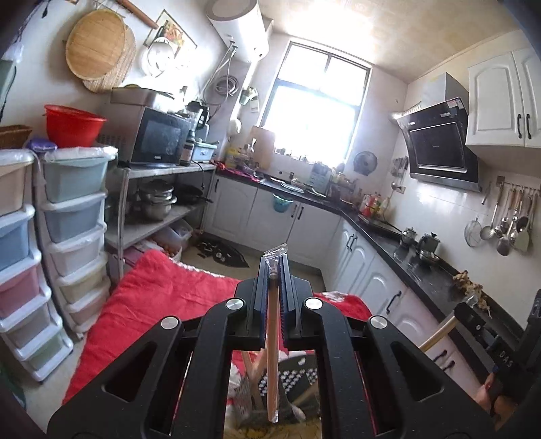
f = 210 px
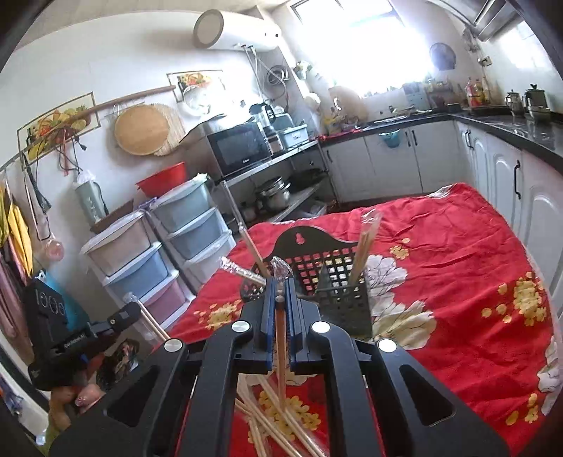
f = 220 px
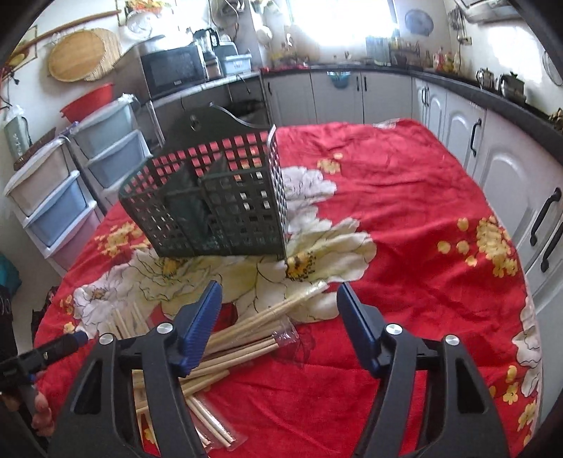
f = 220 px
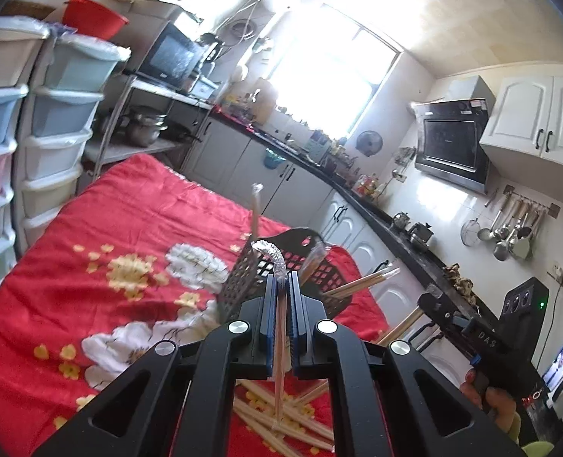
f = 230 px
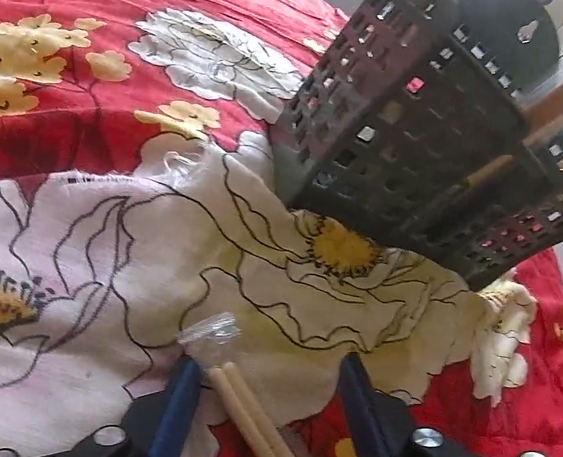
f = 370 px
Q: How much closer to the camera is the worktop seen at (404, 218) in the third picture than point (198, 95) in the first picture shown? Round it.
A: 5 ft
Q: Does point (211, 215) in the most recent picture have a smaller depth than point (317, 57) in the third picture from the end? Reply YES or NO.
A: YES
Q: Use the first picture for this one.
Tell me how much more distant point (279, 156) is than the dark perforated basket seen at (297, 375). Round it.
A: approximately 7 ft
